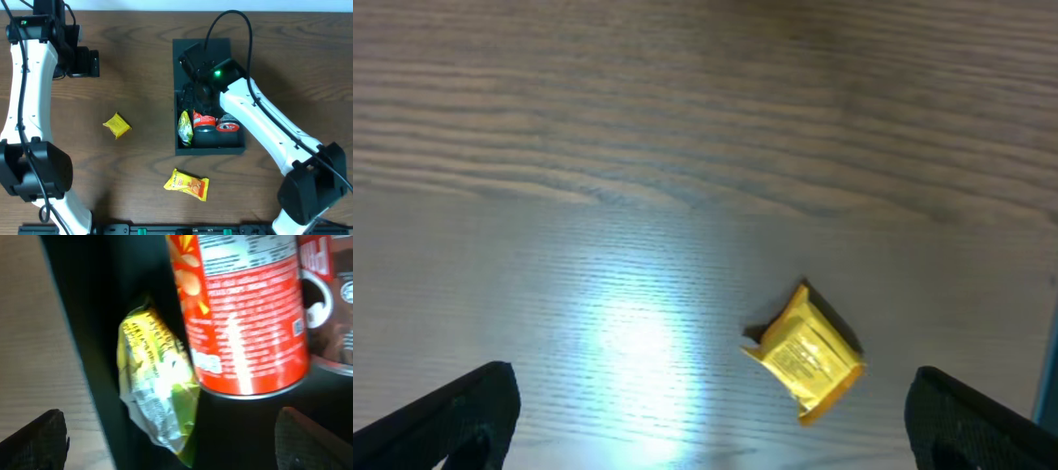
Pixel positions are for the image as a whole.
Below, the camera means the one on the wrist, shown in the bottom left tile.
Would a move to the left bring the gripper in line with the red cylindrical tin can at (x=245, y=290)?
no
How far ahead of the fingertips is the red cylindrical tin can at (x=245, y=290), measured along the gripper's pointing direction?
Around 0.062m to go.
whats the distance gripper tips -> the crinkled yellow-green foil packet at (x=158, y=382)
Estimated at 0.096m.
